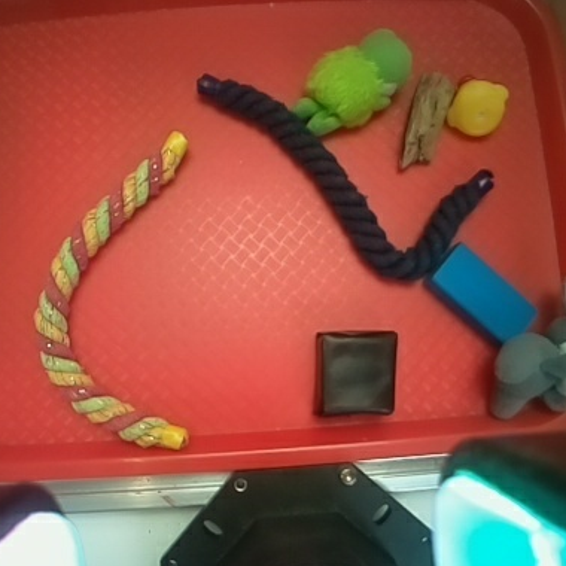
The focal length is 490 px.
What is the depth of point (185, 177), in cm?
29.0
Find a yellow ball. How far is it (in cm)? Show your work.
Location: (477, 107)
Endpoints: (467, 134), (488, 83)
Size in the image = √((488 - 467)² + (134 - 83)²) = 55 px
Actual size ≈ 3.0 cm
Depth = focal length × actual size / size in the image = 490 × 3.0 / 55 = 26.7 cm
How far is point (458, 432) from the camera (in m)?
0.270
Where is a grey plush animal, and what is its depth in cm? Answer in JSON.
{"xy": [542, 365], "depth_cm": 24.7}
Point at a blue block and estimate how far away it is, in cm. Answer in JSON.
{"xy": [480, 292], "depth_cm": 27.3}
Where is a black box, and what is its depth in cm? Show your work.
Location: (355, 374)
Endpoints: (356, 332), (356, 414)
Size in the image = 414 - 332 = 82 px
Actual size ≈ 4.4 cm
Depth = focal length × actual size / size in the image = 490 × 4.4 / 82 = 26.3 cm
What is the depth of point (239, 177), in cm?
29.1
